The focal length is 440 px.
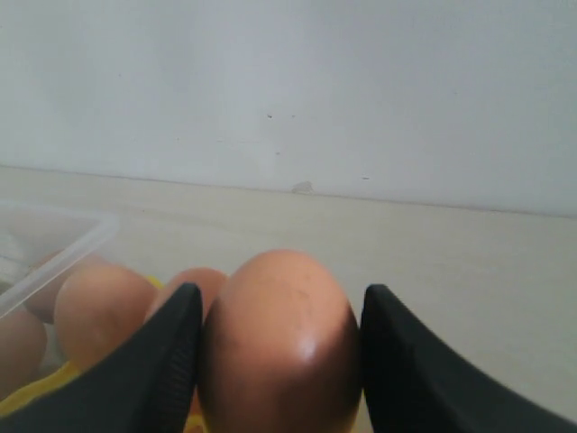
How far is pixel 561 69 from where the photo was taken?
21.8 cm

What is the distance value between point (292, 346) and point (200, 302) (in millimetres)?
26

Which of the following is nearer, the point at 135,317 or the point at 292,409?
the point at 292,409

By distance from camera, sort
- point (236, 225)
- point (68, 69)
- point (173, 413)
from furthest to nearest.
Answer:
point (68, 69) → point (236, 225) → point (173, 413)

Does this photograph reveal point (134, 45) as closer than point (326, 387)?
No

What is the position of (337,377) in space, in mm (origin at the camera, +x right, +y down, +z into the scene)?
(11, 40, 99)

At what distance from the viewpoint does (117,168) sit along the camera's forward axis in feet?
1.63

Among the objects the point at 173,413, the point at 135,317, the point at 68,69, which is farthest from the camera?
the point at 68,69

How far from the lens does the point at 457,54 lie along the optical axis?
0.24 meters

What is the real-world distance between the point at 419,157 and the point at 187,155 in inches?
8.70

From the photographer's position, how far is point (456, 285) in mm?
222

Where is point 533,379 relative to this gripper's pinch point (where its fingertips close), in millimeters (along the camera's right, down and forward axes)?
(93, 36, 48)

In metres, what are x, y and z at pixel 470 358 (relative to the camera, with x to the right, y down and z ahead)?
(0.074, 0.065, 0.181)

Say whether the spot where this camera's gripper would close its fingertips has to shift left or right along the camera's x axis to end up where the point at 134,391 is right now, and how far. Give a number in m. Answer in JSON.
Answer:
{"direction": "left", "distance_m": 0.023}

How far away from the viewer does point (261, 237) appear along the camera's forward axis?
0.31 metres

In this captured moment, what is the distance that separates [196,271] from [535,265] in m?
0.16

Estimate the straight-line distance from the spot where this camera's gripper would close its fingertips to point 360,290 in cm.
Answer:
12.4

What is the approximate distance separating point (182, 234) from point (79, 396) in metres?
0.28

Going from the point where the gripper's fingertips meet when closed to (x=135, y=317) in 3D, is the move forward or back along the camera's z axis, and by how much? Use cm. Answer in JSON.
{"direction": "forward", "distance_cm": 5.8}

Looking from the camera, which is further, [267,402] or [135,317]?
[135,317]

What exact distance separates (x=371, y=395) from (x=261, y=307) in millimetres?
35

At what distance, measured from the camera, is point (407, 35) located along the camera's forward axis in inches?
9.89

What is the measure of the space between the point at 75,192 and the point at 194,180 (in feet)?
0.52

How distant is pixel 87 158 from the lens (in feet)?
1.72

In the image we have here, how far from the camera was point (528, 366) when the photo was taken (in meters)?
0.17

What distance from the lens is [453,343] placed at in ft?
0.62

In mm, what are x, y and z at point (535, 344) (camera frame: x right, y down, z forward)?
(100, 59, 181)
